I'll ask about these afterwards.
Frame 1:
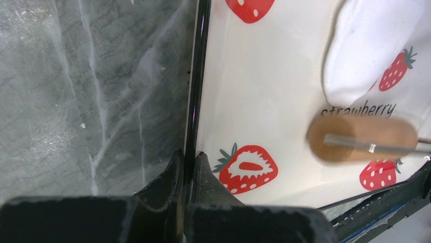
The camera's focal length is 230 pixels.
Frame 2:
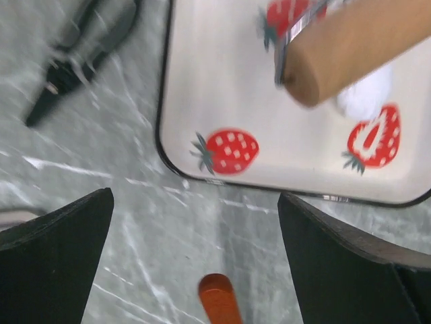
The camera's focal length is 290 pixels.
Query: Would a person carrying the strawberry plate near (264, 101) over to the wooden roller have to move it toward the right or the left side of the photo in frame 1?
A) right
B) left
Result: A) right
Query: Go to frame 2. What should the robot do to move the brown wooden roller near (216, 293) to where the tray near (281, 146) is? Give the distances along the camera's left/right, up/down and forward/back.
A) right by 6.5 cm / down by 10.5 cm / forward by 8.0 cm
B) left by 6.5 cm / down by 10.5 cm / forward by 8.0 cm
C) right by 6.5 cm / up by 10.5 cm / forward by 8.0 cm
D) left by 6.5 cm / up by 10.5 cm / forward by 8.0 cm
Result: C) right by 6.5 cm / up by 10.5 cm / forward by 8.0 cm
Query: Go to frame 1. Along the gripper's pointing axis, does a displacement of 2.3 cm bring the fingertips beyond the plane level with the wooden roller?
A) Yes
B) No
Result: B) No
